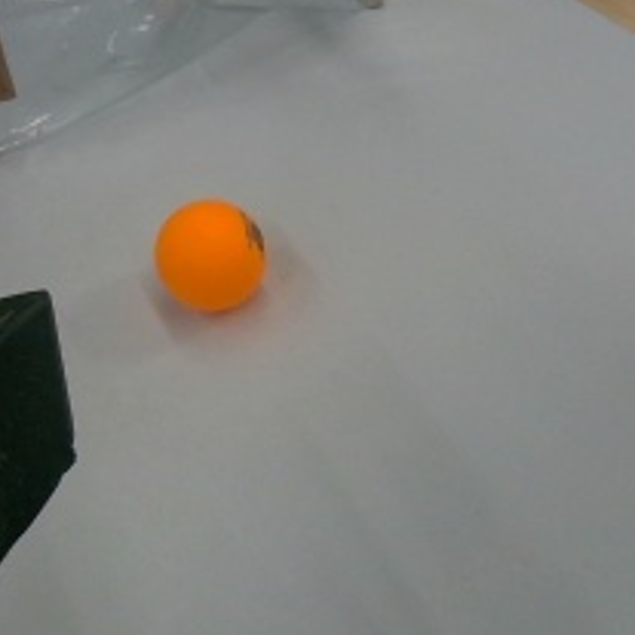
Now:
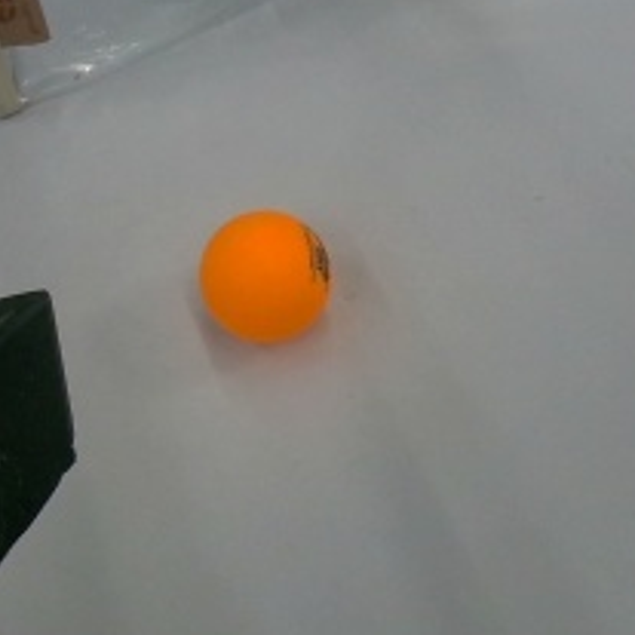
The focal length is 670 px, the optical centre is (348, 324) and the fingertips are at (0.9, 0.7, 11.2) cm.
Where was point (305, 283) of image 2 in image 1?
[243, 250]
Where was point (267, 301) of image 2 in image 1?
[213, 271]
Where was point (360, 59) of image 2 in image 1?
[278, 101]
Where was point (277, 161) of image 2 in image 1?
[214, 180]
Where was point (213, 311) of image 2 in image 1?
[168, 288]
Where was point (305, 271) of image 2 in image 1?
[242, 240]
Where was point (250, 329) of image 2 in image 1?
[200, 300]
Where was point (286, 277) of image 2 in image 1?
[227, 247]
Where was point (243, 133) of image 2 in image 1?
[184, 162]
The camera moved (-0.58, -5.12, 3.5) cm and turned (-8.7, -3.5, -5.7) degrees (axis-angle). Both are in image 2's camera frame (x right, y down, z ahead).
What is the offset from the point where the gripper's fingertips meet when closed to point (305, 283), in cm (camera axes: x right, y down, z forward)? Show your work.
Same point in image 1: (243, 250)
Lens distortion: small
Corrected for the turn = (243, 250) rotated by (8.7, 3.5, 5.7) degrees = (295, 137)
Parallax in y = 137 − 283 = -146 px
Pixels from centre = 137 − 324 = -187 px
Depth = (focal length × move down − pixels from centre × move ahead) ÷ parallax = (670 × (-5.12) − (-187) × 3.5) ÷ (-146) = (-3430.4 − (-654.5)) ÷ (-146) = -2775.9 ÷ (-146) = 19.0 cm
Right of the camera = (x − centre x) × depth ÷ focal length = (305 − 348) × 19.0 ÷ 670 = -1.2 cm
Down from the camera = (y − centre y) × depth ÷ focal length = (283 − 324) × 19.0 ÷ 670 = -1.2 cm
From the fingertips = (right, down, depth) − fingertips = (-1.2, -1.2, 19.0) − (0.9, 0.7, 11.2) = (-2.1, -1.9, 7.8) cm
Between the fingers? no
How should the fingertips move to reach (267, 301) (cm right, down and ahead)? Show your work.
Same point in image 1: (213, 271)
Lens distortion: small
Corrected for the turn = (213, 271) rotated by (8.7, 3.5, 5.7) degrees = (263, 156)
Parallax in y = 156 − 301 = -145 px
Pixels from centre = 156 − 324 = -168 px
Depth = (focal length × move down − pixels from centre × move ahead) ÷ parallax = (670 × (-5.12) − (-168) × 3.5) ÷ (-145) = (-3430.4 − (-588)) ÷ (-145) = -2842.4 ÷ (-145) = 19.6 cm
Right of the camera = (x − centre x) × depth ÷ focal length = (267 − 348) × 19.6 ÷ 670 = -2.4 cm
Down from the camera = (y − centre y) × depth ÷ focal length = (301 − 324) × 19.6 ÷ 670 = -0.7 cm
From the fingertips = (right, down, depth) − fingertips = (-2.4, -0.7, 19.6) − (0.9, 0.7, 11.2) = (-3.3, -1.4, 8.4) cm
Between the fingers? no
